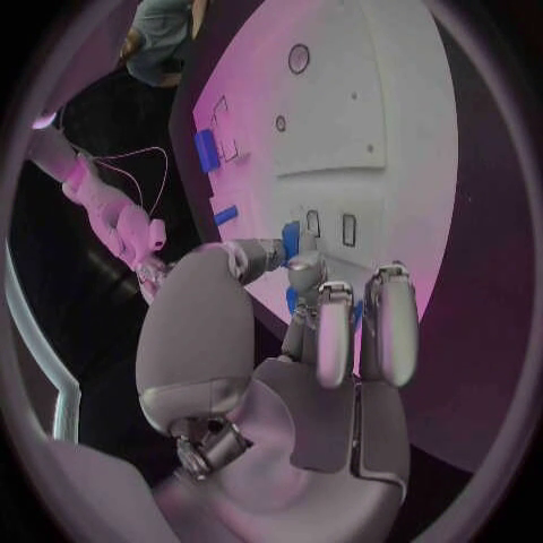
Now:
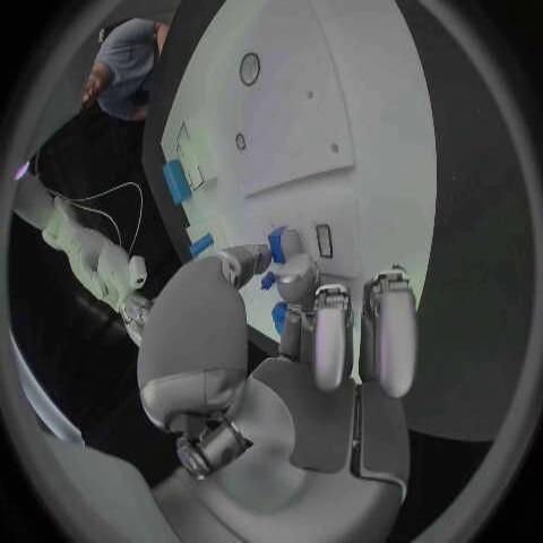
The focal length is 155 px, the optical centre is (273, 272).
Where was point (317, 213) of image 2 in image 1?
[345, 203]
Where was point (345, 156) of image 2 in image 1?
[378, 158]
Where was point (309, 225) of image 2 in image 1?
[336, 213]
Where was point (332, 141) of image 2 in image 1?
[368, 142]
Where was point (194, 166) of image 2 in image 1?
[228, 139]
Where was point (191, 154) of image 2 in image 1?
[228, 127]
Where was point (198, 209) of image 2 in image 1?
[226, 181]
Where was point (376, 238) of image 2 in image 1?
[396, 237]
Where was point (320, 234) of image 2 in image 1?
[346, 223]
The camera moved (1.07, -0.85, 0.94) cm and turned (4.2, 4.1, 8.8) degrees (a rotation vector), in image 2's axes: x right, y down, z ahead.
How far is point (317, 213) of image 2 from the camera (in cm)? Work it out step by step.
In image 1: (345, 203)
Lens distortion: too large to triangulate
Depth ≈ 10.9 cm
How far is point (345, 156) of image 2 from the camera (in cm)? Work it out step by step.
In image 1: (378, 158)
Lens distortion: too large to triangulate
Depth ≈ 7.7 cm
